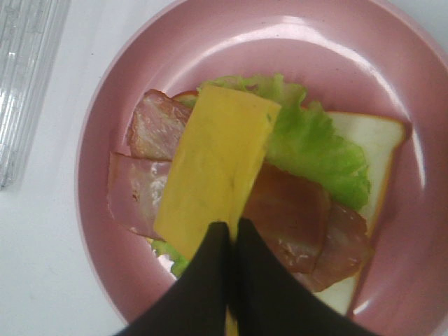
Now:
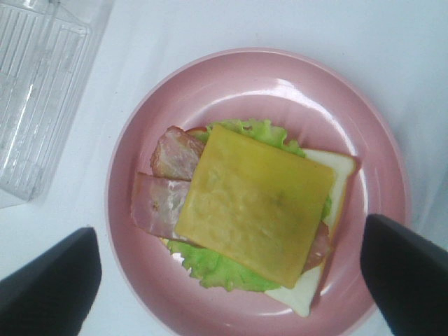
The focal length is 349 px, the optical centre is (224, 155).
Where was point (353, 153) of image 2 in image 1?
[401, 115]
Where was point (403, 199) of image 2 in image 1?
out of view
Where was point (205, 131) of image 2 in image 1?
[196, 95]
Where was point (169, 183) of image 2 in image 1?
[152, 165]
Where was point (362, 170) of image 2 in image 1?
[415, 138]
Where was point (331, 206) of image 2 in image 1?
[370, 191]
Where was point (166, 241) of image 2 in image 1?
[151, 240]
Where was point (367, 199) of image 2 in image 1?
[423, 177]
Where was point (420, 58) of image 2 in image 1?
out of view
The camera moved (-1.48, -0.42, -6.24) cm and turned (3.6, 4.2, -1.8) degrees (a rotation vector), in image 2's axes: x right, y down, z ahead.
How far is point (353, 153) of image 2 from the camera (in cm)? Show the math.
In image 1: (401, 115)
Lens distortion: small
With the camera's turn undone = (401, 115) rotated by (-3.6, -4.2, 1.8) degrees = (370, 143)
Shift in x = 370 - 353 = 17 px
Pixels from centre = 370 - 224 = 146 px
Depth = (focal length × move right - pixels from centre × move ahead) / shift = (349 × (-1.48) - 146 × (-6.24)) / 17 = (-516.52 - (-911.04)) / 17 = 394.52 / 17 = 23.2 cm
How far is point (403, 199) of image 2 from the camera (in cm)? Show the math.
In image 1: out of view, so can't triangulate
Estimated depth ≈ 21.2 cm
